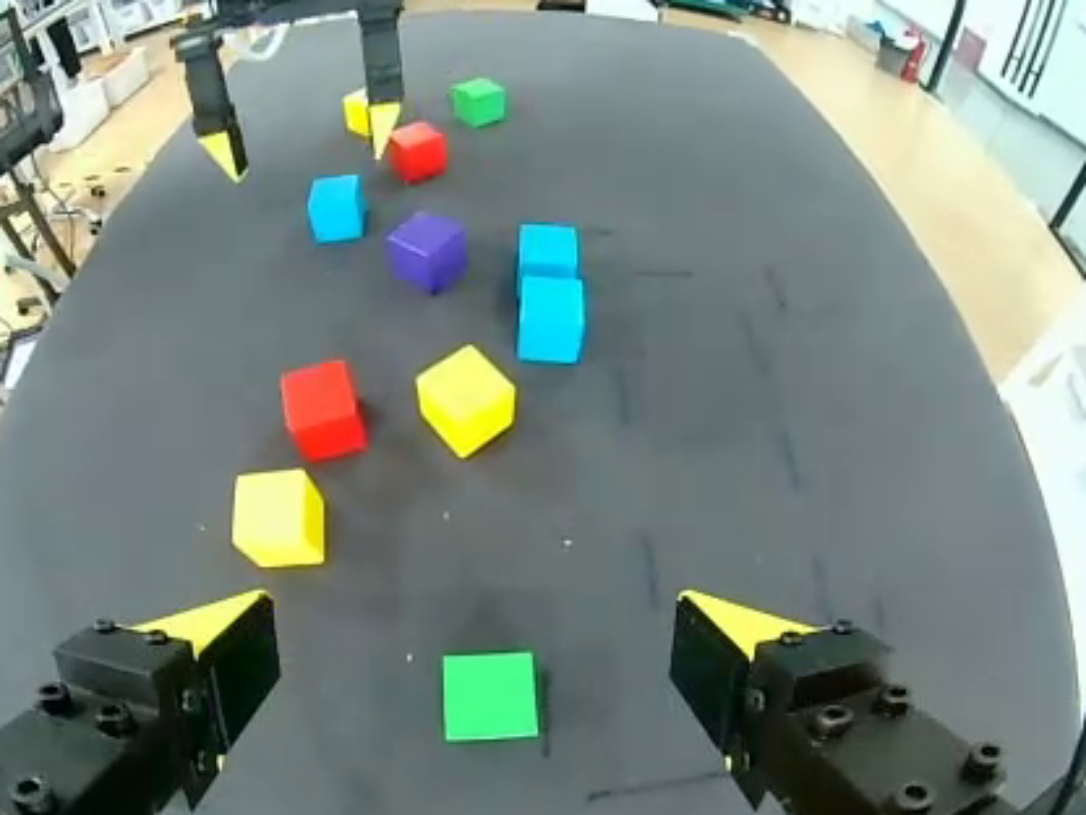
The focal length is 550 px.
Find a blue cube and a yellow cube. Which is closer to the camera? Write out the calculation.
Blue cube: pixel (549, 301), depth ≈ 25.8 cm
Yellow cube: pixel (468, 400), depth ≈ 22.7 cm
Depths: 22.7 < 25.8
Answer: yellow cube
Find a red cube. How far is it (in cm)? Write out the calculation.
Pixel: (317, 398)
Edges: (308, 366), (334, 456)
Size in pixels = √((334 - 308)² + (456 - 366)²) = 94 px
Real size ≈ 4.1 cm
Distance from the camera = focal length × real size / size in pixels = 550 × 4.1 / 94 = 24.0 cm
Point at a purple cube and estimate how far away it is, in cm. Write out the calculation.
Pixel: (429, 244)
Edges: (390, 253), (465, 253)
Size in pixels = 465 - 390 = 75 px
Real size ≈ 4.1 cm
Distance from the camera = focal length × real size / size in pixels = 550 × 4.1 / 75 = 30.1 cm
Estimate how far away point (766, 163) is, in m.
0.395
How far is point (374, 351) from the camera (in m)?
0.279
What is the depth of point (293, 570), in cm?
21.6
